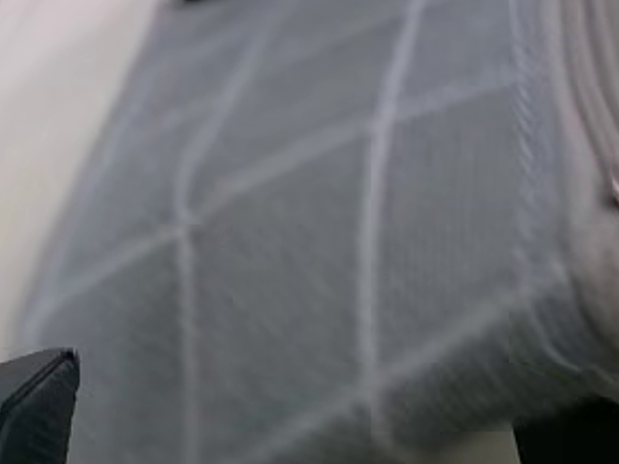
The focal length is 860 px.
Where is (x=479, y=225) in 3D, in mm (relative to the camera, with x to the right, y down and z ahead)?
(16, 0, 85)

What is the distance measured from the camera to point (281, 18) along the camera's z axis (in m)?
0.179

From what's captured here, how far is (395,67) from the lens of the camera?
12.6 cm

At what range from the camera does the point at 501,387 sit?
2.99 inches

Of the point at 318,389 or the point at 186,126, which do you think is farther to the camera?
the point at 186,126

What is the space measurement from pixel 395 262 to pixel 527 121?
2.0 cm

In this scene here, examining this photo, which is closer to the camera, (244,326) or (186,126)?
(244,326)

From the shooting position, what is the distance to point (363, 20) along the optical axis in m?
0.152

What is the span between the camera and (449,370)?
3.02 inches

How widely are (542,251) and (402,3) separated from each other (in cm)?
8.3

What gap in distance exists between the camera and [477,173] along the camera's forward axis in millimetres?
93

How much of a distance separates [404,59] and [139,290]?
2.03 inches

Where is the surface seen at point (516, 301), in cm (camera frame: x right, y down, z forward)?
(1.7, 0.6, 7.3)

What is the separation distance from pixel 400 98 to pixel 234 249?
0.030 meters

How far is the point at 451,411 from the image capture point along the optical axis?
0.259 ft

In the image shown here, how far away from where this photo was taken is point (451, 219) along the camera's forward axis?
0.089m

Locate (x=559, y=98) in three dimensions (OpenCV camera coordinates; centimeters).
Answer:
(2.6, -1.4, 9.3)

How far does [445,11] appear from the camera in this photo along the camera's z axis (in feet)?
0.435

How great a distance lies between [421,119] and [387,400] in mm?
42

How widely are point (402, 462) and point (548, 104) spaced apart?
0.132 feet
